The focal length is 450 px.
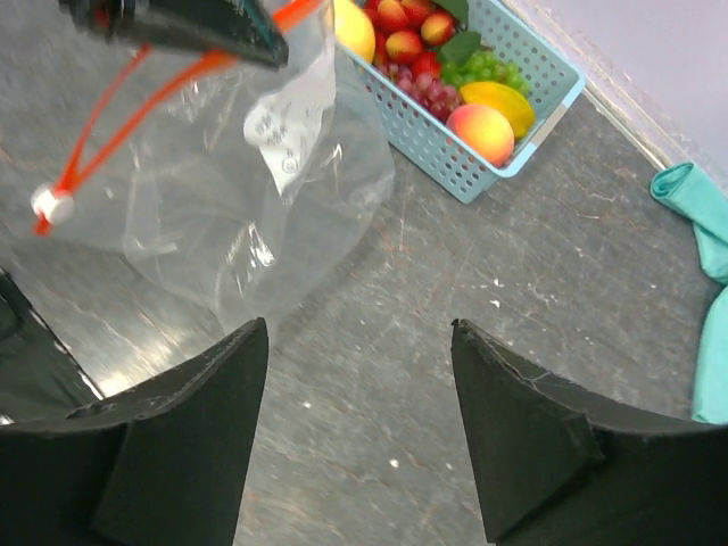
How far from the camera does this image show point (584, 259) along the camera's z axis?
1.778 ft

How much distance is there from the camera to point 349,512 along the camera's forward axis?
39.0 cm

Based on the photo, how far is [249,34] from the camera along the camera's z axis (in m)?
0.22

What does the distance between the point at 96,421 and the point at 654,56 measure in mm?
748

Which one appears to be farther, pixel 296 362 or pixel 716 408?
pixel 716 408

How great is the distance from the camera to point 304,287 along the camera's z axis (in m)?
0.45

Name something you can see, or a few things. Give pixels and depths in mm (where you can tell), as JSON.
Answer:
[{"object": "small white slider", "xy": [51, 205]}, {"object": "lemon", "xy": [355, 32], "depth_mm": 479}, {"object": "yellow fruit", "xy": [501, 101], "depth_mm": 519}, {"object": "peach", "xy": [478, 133], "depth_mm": 466}, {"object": "red strawberries", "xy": [398, 47], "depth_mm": 502}]

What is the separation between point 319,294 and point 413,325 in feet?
0.34

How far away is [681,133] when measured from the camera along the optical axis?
2.042ft

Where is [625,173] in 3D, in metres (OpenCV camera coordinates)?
(0.360, -0.139, 0.606)

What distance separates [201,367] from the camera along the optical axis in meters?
0.10

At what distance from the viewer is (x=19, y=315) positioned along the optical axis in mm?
378

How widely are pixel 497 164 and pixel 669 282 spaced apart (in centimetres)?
29.1

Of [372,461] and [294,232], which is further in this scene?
[294,232]

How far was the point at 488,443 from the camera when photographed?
0.358 ft

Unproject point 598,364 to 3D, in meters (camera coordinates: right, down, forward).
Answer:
(0.267, 0.102, 0.500)

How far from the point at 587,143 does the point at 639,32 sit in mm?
157
